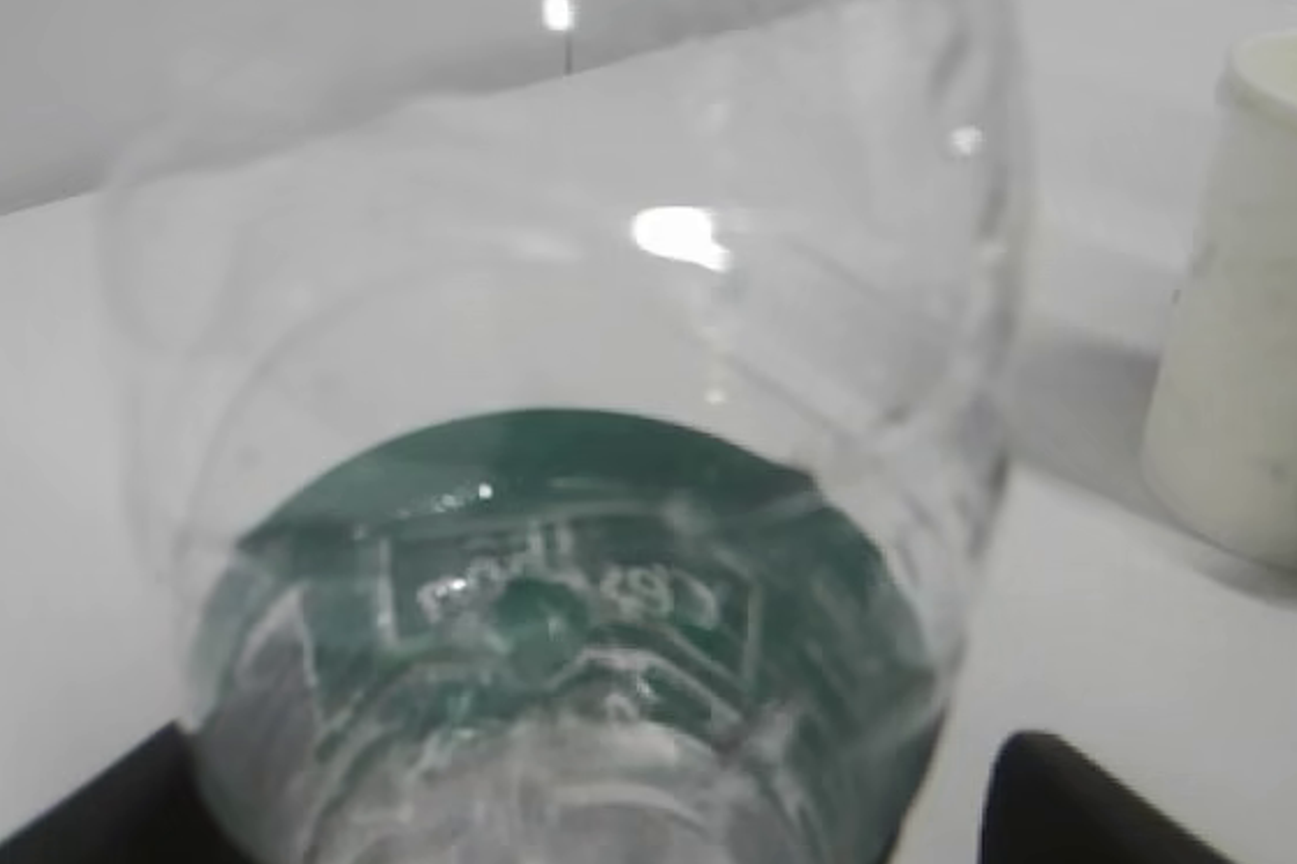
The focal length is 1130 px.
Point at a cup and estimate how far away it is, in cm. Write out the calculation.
Pixel: (1244, 408)
Opposite edges: (1242, 45), (1242, 554)
Apparent size = 554 - 45 = 509 px
Real size ≈ 10.0 cm
Depth = focal length × real size / apparent size = 1130 × 10.0 / 509 = 22.2 cm
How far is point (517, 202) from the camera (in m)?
0.353
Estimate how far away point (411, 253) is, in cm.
31.7
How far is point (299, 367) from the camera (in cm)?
26.4
